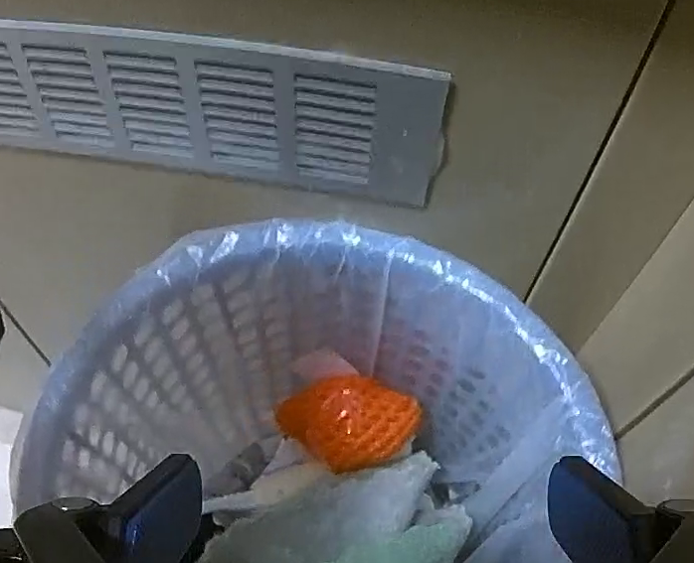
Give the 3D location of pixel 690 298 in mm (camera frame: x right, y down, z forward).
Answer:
(128, 6, 259)

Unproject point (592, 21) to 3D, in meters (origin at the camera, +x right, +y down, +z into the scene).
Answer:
(0.074, -0.080, 0.209)

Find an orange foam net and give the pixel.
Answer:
(347,419)

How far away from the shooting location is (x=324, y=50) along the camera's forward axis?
0.801 feet

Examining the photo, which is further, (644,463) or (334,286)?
(334,286)

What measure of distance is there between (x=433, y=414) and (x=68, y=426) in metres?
0.19

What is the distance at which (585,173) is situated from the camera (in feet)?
0.89

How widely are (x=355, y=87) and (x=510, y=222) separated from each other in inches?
3.77

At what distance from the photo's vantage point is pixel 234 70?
0.851ft

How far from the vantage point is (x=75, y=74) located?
276 mm

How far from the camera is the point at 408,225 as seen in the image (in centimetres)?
32.7

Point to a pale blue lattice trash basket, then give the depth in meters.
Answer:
(139,357), 0.329 meters

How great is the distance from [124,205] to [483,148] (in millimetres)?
182

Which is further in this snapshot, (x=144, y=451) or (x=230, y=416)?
(x=230, y=416)

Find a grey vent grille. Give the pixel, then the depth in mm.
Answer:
(177, 110), 285 mm

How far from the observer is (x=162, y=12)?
0.24 meters

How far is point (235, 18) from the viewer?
0.779 ft

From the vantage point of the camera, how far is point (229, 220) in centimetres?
35.2

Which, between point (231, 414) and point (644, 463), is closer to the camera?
point (644, 463)

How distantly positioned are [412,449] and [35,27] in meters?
0.29
